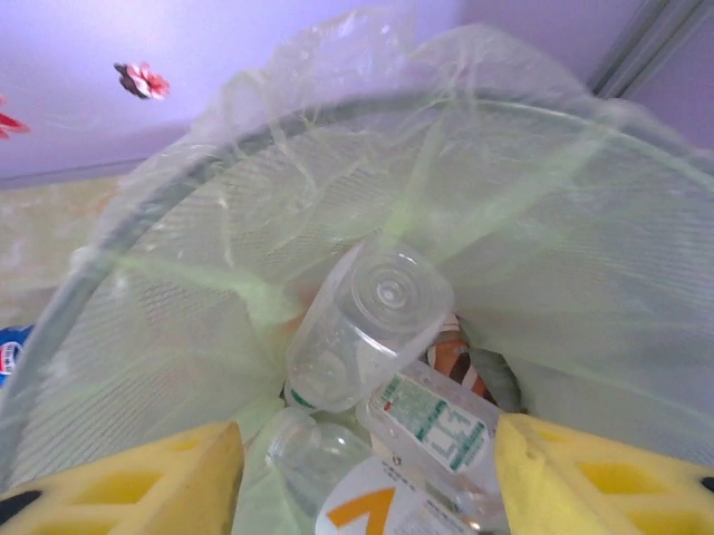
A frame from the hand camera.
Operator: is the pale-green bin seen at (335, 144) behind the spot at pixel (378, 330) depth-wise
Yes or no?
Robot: No
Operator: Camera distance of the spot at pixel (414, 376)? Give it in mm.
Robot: Approximately 275mm
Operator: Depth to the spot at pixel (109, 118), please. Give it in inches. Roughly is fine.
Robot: Approximately 16in
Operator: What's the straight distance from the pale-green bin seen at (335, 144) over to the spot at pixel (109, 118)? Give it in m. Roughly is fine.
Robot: Approximately 0.36m
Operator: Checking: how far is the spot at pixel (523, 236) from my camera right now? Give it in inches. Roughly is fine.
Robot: Approximately 8in
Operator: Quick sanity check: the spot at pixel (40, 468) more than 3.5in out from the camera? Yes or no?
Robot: Yes
